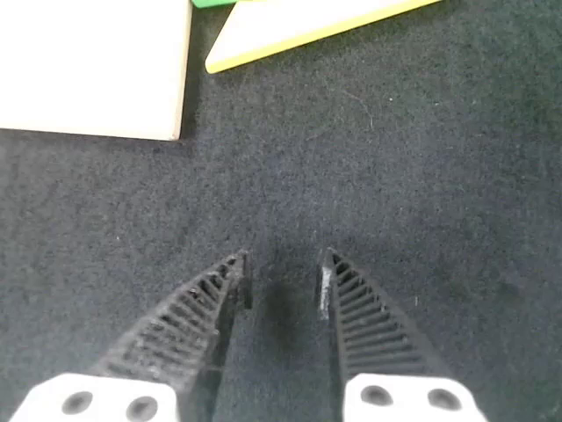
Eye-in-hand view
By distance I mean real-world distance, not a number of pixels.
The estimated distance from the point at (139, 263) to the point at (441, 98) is 0.129 m.
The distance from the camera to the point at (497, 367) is 0.143 m.
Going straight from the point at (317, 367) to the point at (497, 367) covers 0.064 m.
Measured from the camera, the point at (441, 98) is 0.153 m away.
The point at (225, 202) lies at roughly 0.148 m from the camera.
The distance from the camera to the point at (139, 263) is 0.144 m.
